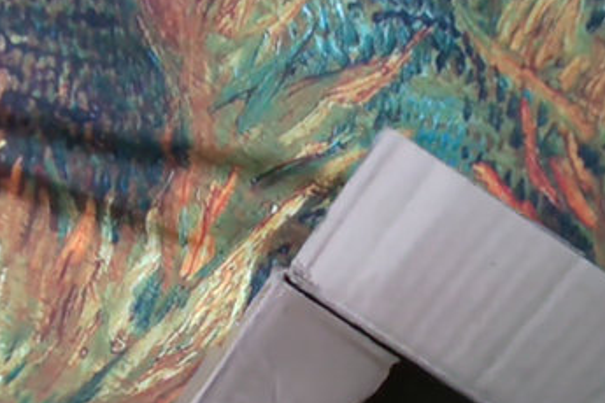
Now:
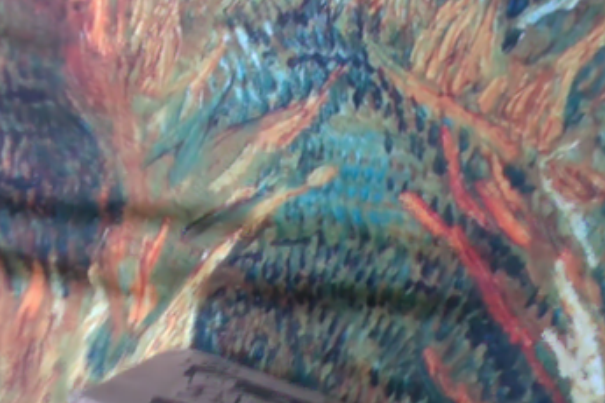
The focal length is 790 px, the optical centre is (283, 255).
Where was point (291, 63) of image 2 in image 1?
[377, 18]
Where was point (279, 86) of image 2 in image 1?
[362, 40]
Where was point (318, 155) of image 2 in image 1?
[395, 116]
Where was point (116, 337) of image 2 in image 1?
[165, 289]
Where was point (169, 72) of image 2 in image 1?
[249, 13]
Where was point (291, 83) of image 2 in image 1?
[375, 38]
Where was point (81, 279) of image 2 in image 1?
[136, 224]
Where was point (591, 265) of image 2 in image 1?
out of view
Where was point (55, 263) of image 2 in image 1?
[111, 205]
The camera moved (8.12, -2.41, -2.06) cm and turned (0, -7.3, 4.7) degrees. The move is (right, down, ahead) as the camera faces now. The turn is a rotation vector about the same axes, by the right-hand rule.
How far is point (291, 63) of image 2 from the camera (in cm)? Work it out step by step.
In image 1: (377, 18)
Lens distortion: small
With the camera's turn undone = (377, 18) rotated by (0, 7.3, -4.7) degrees = (461, 2)
Parallax in x = 461 − 291 = 170 px
Pixels from centre = 461 − 283 = 178 px
Depth = (focal length × move right − pixels from centre × move ahead) / parallax = (790 × 8.12 − 178 × (-2.06)) / 170 = (6414.8 − (-366.68)) / 170 = 6781.48 / 170 = 39.9 cm
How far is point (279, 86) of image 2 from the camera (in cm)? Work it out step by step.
In image 1: (362, 40)
Lens distortion: small
With the camera's turn undone = (362, 40) rotated by (0, 7.3, -4.7) degrees = (447, 26)
Parallax in x = 447 − 279 = 168 px
Pixels from centre = 447 − 283 = 164 px
Depth = (focal length × move right − pixels from centre × move ahead) / parallax = (790 × 8.12 − 164 × (-2.06)) / 168 = (6414.8 − (-337.84)) / 168 = 6752.64 / 168 = 40.2 cm
